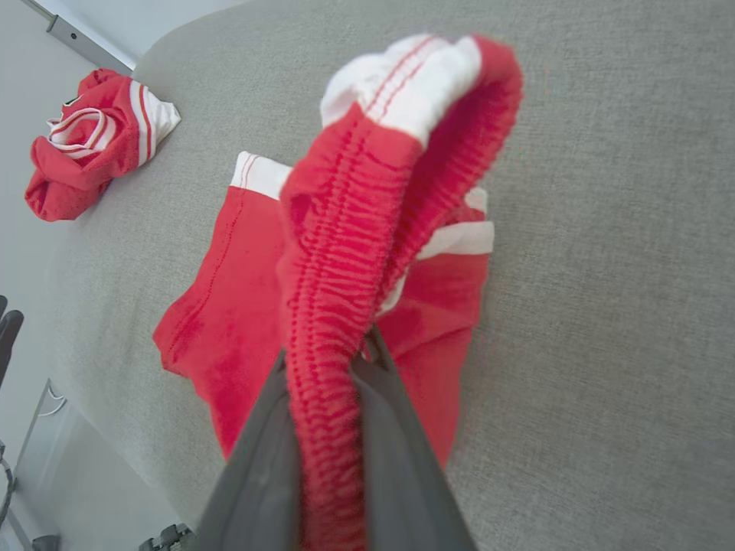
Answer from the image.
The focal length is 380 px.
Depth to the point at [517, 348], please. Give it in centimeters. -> about 16.0 centimeters
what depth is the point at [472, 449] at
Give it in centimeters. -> about 15.9 centimeters
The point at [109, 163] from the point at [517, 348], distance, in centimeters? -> about 36.1 centimeters
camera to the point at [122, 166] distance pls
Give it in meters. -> about 0.330 meters
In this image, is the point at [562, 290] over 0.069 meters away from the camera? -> yes
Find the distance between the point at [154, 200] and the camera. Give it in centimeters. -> about 32.3 centimeters
